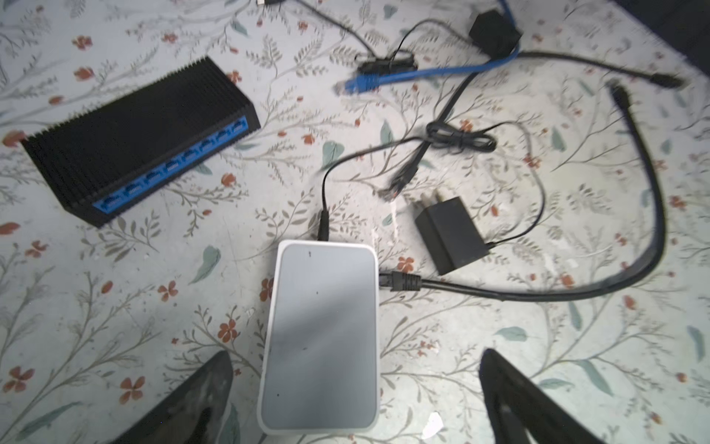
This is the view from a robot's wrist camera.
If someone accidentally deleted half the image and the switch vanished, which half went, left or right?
left
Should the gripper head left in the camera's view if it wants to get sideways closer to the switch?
yes
